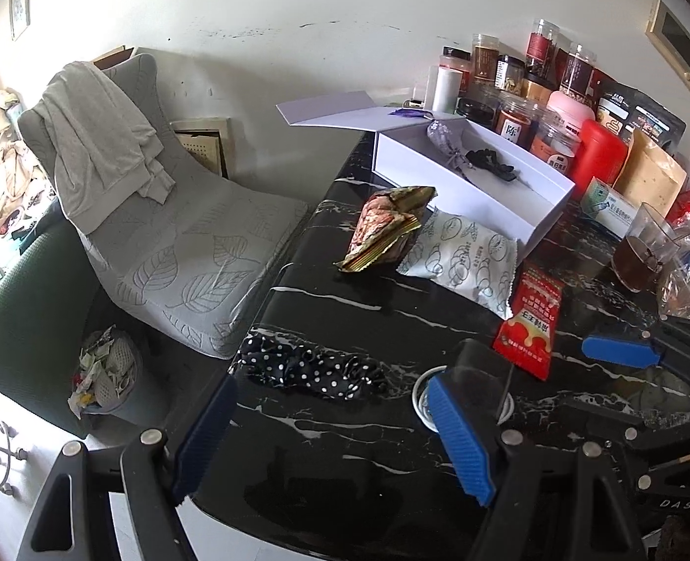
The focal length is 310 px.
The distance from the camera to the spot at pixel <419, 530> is 142 millimeters.
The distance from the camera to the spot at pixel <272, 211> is 781 millimeters.
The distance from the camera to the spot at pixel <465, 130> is 467 millimeters.
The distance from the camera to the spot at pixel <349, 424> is 189 millimeters.
